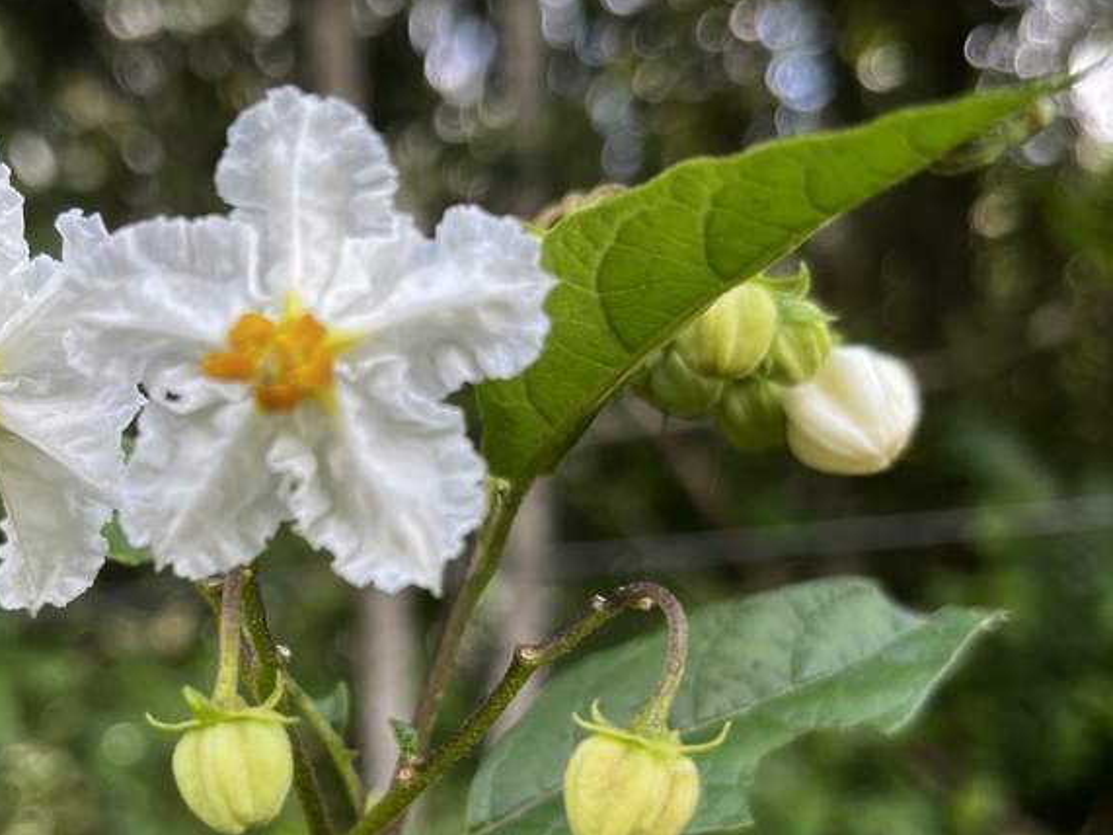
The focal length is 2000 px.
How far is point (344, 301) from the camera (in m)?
0.155
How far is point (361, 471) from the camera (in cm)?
15.3
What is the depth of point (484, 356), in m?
0.152
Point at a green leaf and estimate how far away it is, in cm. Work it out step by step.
Pixel: (694, 258)
Endpoints: (478, 406), (1041, 86)
Span in the image = √((1041 − 478)² + (406 − 86)²) = 648 px
Real span ≈ 4.9 cm
Depth = focal length × real span ÷ span in the image = 2000 × 4.9 ÷ 648 = 15.1 cm
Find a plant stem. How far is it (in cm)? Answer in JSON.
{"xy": [435, 693], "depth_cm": 17.6}
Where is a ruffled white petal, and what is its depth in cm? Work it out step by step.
Pixel: (383, 484)
Endpoints: (314, 408), (451, 558)
Span in the image = √((451 − 314)² + (558 − 408)²) = 203 px
Real span ≈ 1.5 cm
Depth = focal length × real span ÷ span in the image = 2000 × 1.5 ÷ 203 = 14.8 cm
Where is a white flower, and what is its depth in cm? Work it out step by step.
Pixel: (307, 354)
Endpoints: (299, 531), (328, 102)
Span in the image = √((328 − 299)² + (531 − 102)²) = 430 px
Real span ≈ 3.3 cm
Depth = focal length × real span ÷ span in the image = 2000 × 3.3 ÷ 430 = 15.3 cm
